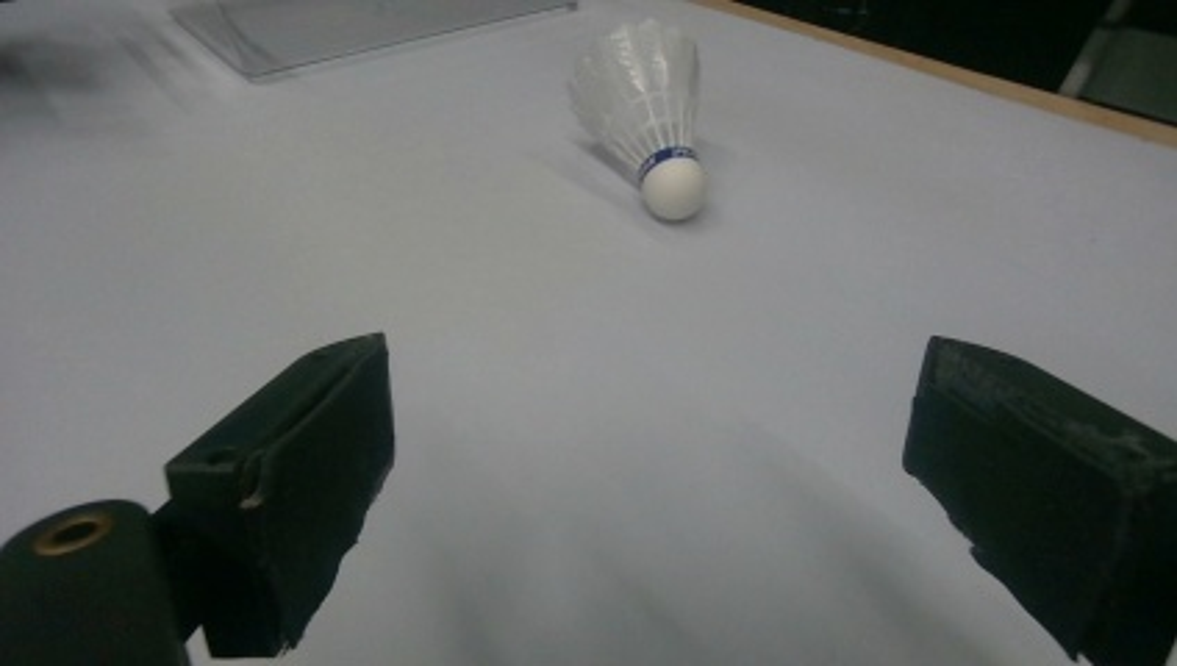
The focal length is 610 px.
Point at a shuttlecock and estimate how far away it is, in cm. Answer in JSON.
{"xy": [645, 115], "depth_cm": 24.6}
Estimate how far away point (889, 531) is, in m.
0.15
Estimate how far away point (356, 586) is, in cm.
13.8
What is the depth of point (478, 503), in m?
0.15
